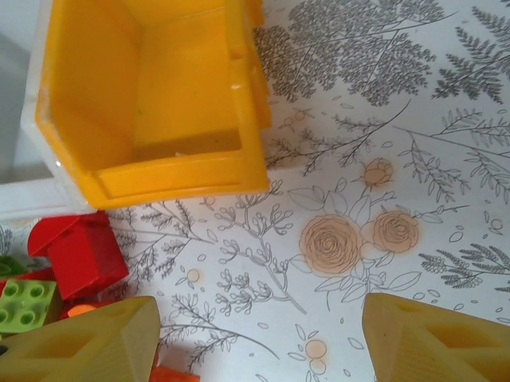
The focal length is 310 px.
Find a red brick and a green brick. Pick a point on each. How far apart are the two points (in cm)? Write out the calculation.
Red brick: pixel (80, 250), depth ≈ 20.8 cm
Green brick: pixel (28, 302), depth ≈ 19.8 cm
Difference in the image plane ≈ 4.2 cm
Depth difference = 20.8 - 19.8 = 1.0 cm
Distance = √(difference in the image plane² + depth difference²) = √(4.2² + 1.0²) = 4.3 cm
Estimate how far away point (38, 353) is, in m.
0.06
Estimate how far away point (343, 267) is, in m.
0.20
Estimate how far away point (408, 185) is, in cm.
19.8
